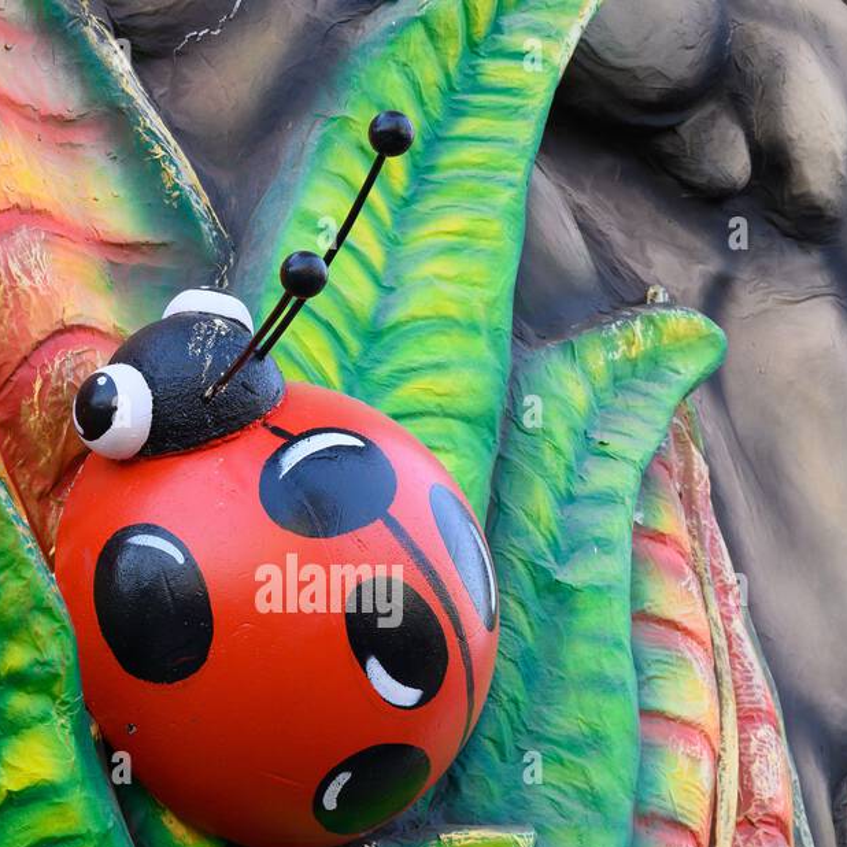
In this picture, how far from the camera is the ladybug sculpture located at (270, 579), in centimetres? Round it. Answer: 175
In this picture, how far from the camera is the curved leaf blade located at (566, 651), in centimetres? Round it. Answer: 199
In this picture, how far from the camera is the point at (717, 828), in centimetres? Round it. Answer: 201
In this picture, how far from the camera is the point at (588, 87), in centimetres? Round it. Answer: 234
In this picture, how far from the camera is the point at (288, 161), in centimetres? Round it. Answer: 209
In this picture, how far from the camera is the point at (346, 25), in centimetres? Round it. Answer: 218
